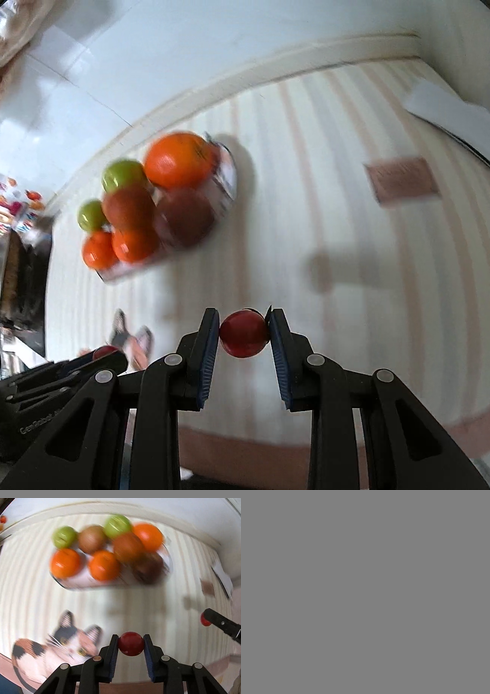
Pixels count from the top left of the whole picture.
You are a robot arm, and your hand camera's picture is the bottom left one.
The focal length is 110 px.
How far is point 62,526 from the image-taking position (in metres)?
0.268

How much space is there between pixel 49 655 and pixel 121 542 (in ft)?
0.858

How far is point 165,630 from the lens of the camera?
225mm

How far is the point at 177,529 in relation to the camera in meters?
0.330

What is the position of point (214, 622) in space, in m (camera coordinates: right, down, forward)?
(0.135, 0.034, 0.112)

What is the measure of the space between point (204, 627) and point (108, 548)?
33.9cm

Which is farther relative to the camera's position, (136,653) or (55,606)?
(55,606)

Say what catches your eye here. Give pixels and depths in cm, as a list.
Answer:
- small red fruit (131,644): 9.7 cm

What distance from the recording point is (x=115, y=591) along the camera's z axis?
23.3cm

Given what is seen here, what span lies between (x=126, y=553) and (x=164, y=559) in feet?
0.424

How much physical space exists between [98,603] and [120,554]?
10.6 centimetres

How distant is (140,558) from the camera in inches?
7.39

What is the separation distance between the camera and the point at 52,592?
214mm

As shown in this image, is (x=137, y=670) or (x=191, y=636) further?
(x=191, y=636)

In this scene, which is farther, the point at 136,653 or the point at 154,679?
the point at 136,653

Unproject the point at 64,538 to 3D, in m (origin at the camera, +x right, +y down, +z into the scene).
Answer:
(-0.112, -0.114, 0.176)

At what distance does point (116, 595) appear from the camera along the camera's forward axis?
0.231 metres

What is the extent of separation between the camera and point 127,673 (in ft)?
0.620
